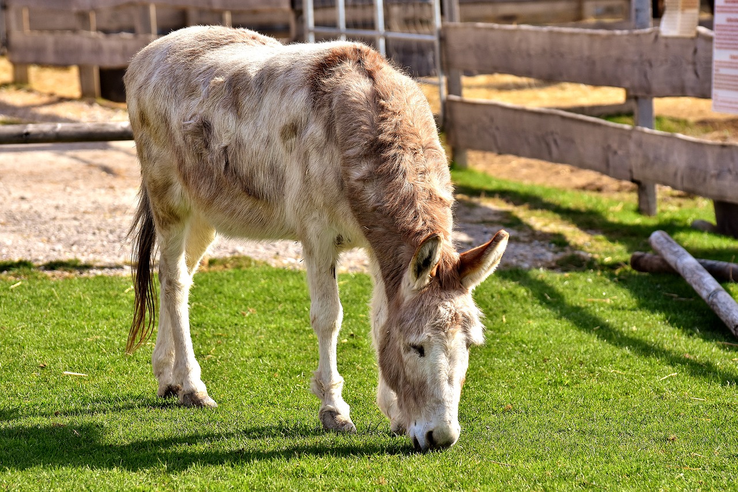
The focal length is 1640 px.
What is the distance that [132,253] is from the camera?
37.2 ft

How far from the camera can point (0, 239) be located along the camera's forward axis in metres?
16.0

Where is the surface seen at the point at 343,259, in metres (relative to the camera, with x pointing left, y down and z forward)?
(0.25, 0.13, 16.17)

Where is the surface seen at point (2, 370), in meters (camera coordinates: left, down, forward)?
(2.40, 0.81, 10.75)

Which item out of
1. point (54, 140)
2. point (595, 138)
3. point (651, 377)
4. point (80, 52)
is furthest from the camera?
point (80, 52)

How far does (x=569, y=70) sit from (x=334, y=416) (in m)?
11.2

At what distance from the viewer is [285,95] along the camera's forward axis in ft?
29.3

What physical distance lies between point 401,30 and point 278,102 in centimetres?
2045

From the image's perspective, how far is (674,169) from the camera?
17.1 metres

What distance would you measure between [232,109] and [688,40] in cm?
820

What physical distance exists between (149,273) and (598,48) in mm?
9045

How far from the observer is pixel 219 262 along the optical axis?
1548 centimetres

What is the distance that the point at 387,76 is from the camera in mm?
8820

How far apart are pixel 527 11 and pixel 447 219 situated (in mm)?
24607

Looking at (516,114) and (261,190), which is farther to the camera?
(516,114)

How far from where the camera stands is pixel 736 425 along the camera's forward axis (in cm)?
908

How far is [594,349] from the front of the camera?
11805 millimetres

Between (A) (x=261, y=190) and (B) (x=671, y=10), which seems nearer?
(A) (x=261, y=190)

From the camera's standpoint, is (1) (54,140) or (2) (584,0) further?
(2) (584,0)

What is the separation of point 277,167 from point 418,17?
20.3 meters

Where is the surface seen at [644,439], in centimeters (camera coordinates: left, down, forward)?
(-145, 101, 862)

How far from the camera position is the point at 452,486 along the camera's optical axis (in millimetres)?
7383

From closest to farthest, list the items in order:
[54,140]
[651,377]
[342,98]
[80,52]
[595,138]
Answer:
[342,98], [651,377], [54,140], [595,138], [80,52]
